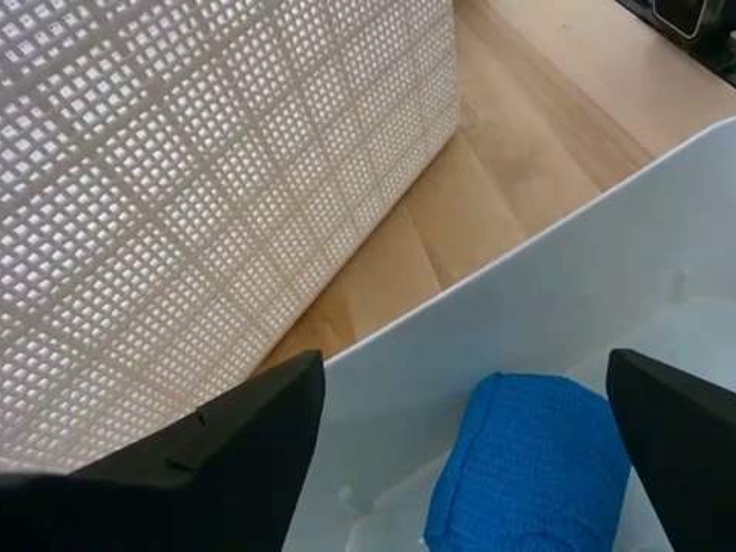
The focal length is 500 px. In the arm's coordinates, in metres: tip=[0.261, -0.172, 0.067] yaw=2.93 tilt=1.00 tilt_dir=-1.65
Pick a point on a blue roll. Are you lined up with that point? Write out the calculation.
Blue roll: pixel (525, 459)
Spot straight below the gripper: (486, 432)
Offset right in the image ≈ 0.010 m
Offset up in the image ≈ -0.008 m
Image right, in the arm's axes = (cos(yaw), sin(yaw)) = (cos(2.93), sin(2.93)) = (-0.978, 0.210)
Image up, in the arm's axes = (-sin(yaw), cos(yaw)) = (-0.210, -0.978)
Move = offset right × image right + offset up × image up = 0.010 × (-0.978, 0.210) + (-0.008) × (-0.210, -0.978) = (-0.008, 0.010) m
Target = tip + move = (0.261, -0.172) + (-0.008, 0.010) = (0.253, -0.162) m
Distance to move = √((-0.008)² + 0.010²) = 0.013 m
Lined up (within 0.02 m)? 0.013 < 0.02, so yes
